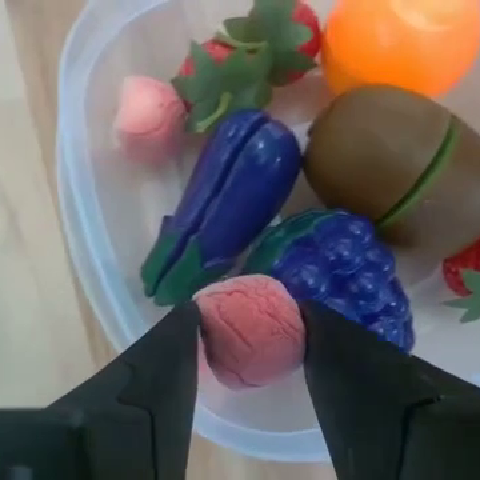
To crop this photo so the pink fruit at pixel (x=250, y=328) stays in but the tupperware at pixel (x=88, y=252) is cut off, which side should I trim from, left or right? -> left
With only the camera's flash as light, would the pink fruit at pixel (x=250, y=328) receive less flash light than the tupperware at pixel (x=88, y=252)? -> no
Moving straight from the camera at a steady speed, which of the pink fruit at pixel (x=250, y=328) or the tupperware at pixel (x=88, y=252) would be reached later? -> the tupperware
In a mirrored, selfie-style preview of this shot, which way from the pink fruit at pixel (x=250, y=328) is the tupperware at pixel (x=88, y=252): right or left? -> right
